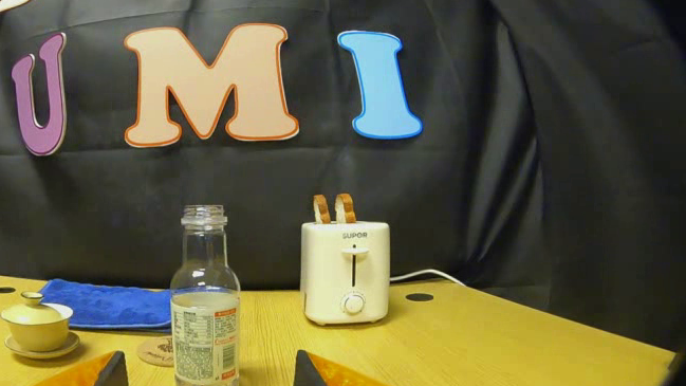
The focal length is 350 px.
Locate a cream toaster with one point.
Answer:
(346, 272)

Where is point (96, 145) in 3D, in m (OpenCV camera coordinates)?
(-0.499, -0.124, 0.560)

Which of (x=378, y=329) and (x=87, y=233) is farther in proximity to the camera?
(x=87, y=233)

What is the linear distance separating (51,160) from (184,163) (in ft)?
1.063

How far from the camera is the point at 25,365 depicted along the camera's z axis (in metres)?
0.179

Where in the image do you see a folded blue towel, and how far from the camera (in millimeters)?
(107, 304), 374 millimeters

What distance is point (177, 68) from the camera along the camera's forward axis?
0.594 meters

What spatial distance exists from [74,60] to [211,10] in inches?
14.02

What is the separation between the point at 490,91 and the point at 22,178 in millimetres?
1093

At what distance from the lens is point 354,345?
37.3 centimetres

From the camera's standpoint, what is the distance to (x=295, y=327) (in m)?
0.434

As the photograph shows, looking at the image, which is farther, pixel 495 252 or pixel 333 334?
pixel 495 252

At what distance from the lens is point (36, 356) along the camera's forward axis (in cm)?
19.0

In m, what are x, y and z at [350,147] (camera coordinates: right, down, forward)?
(0.017, -0.099, 0.662)

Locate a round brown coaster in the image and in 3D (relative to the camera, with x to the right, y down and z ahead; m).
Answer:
[153,352], at (-0.190, 0.200, 0.286)

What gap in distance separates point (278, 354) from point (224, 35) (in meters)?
0.680

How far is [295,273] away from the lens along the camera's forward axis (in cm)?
64.8

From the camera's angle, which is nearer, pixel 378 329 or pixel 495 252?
pixel 378 329

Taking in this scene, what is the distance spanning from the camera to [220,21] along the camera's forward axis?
24.74 inches

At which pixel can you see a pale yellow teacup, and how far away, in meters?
[36, 330], 0.195 meters

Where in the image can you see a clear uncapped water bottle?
(204, 317)

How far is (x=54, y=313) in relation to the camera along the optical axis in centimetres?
22.6
